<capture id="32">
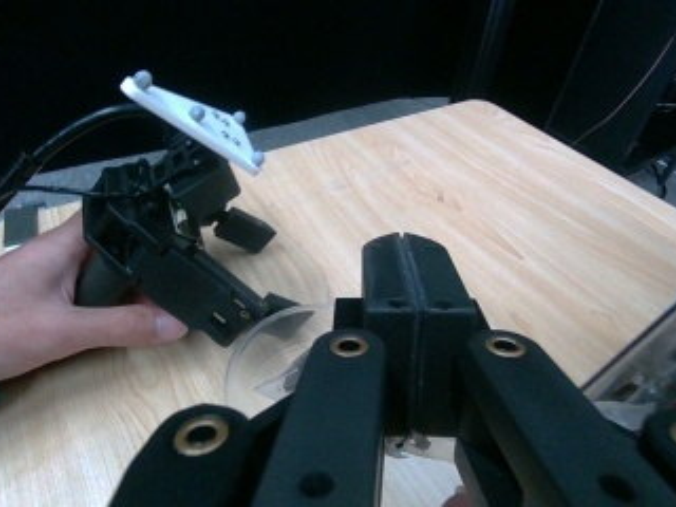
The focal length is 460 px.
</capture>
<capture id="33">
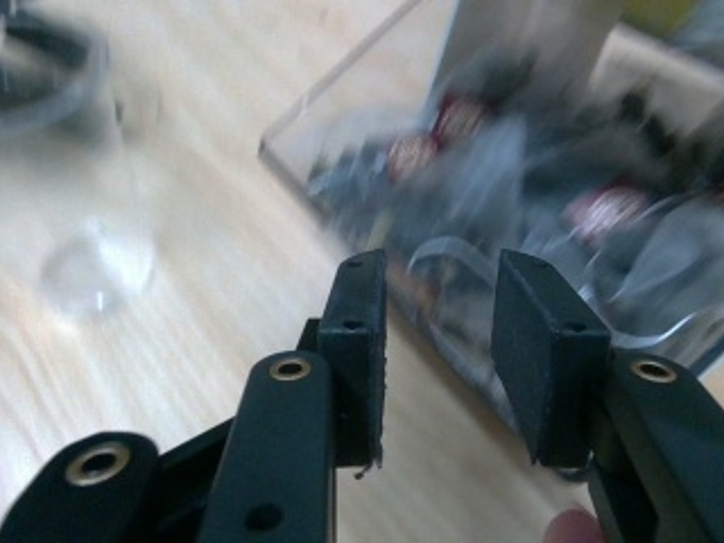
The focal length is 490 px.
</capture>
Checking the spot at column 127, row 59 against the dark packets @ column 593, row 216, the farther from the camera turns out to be the spot at column 127, row 59.
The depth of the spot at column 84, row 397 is 18.4 centimetres.
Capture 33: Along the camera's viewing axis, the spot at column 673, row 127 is 13.6 centimetres out.
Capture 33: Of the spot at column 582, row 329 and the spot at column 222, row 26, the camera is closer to the spot at column 582, row 329.
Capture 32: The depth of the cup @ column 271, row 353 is 28.1 centimetres.
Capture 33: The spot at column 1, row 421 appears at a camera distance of 17.7 centimetres.
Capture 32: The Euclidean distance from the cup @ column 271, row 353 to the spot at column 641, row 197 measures 39.2 centimetres.
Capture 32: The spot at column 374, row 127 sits 50.3 centimetres from the camera.
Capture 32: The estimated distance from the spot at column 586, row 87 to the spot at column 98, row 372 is 156.1 centimetres.
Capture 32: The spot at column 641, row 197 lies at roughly 43.9 centimetres from the camera.
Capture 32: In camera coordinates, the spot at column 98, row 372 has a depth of 26.8 centimetres.
